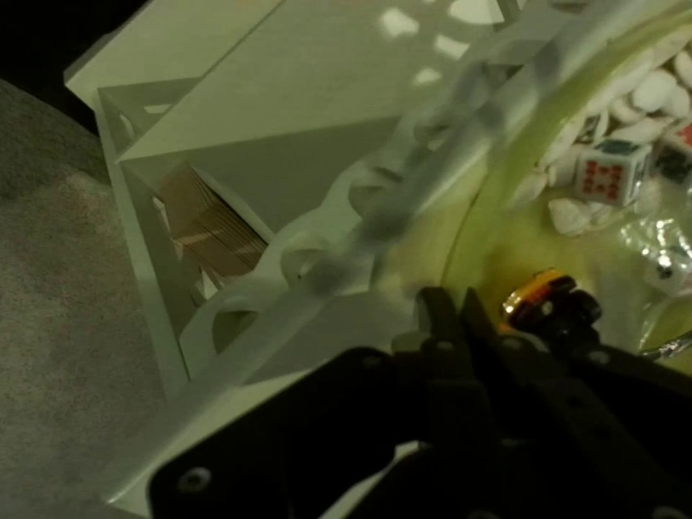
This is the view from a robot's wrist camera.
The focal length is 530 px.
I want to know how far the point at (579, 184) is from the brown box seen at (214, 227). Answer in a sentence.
The vector from the point at (579, 184) to the brown box seen at (214, 227) has a length of 11.0 inches.
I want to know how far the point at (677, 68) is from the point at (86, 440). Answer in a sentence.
The vector from the point at (677, 68) to the point at (86, 440) has a length of 67.4 inches.
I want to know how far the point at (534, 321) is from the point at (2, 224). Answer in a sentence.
The vector from the point at (534, 321) to the point at (2, 224) has a length of 52.1 inches.
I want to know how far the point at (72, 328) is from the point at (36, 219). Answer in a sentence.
The vector from the point at (72, 328) to the point at (36, 219) has a length of 12.0 inches.
